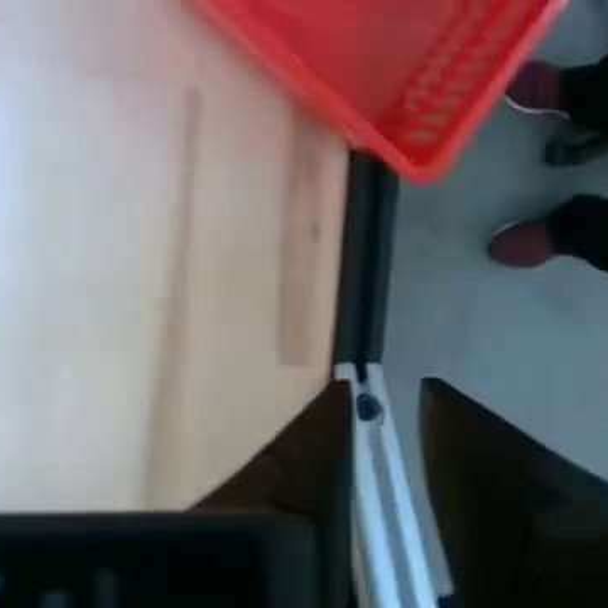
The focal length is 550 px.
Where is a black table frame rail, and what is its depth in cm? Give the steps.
Location: (363, 254)
Opposite edges: (342, 257), (391, 261)
Apparent size = √((391 - 342)² + (261 - 257)²) = 49 px
Actual size ≈ 2.1 cm
Distance from the camera = focal length × actual size / apparent size = 550 × 2.1 / 49 = 23.6 cm
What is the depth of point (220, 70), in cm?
19.6
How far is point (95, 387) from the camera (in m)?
0.198
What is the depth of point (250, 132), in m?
0.203
